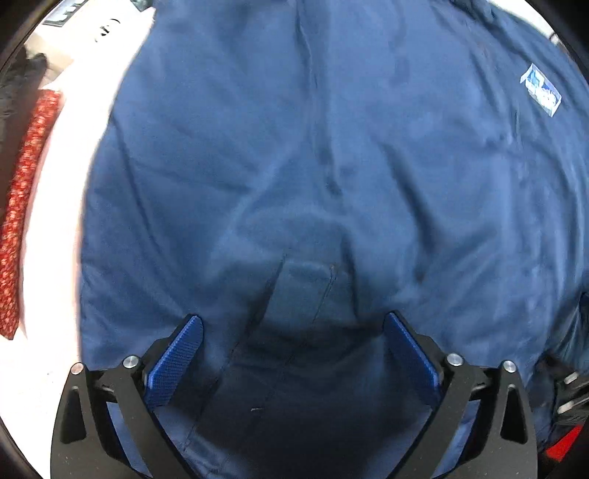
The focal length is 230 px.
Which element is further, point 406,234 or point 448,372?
point 406,234

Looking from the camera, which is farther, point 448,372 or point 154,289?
point 154,289

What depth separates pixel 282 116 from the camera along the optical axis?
10.2 centimetres

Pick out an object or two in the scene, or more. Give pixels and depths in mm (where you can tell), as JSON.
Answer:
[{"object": "large dark blue garment", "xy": [331, 165], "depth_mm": 106}, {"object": "red patterned cloth", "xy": [22, 206]}]

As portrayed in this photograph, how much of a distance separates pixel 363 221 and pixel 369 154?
3.6 cm

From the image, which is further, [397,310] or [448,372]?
[397,310]

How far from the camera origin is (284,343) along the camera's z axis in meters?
0.105

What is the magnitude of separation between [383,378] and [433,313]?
45 millimetres

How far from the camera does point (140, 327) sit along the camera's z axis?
0.330ft

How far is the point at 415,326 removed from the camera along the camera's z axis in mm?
104

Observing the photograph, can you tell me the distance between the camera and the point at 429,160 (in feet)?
0.338

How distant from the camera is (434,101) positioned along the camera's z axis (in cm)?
10.3

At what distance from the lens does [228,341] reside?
10.6 cm

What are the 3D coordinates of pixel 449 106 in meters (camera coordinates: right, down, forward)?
(0.104, -0.095, 0.102)

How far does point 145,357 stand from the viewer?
0.067 meters

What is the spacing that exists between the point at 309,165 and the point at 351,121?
0.117 feet

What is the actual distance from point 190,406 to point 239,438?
0.114 feet

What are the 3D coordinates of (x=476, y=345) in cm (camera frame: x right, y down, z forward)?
(11.6, 6.1, 9.9)
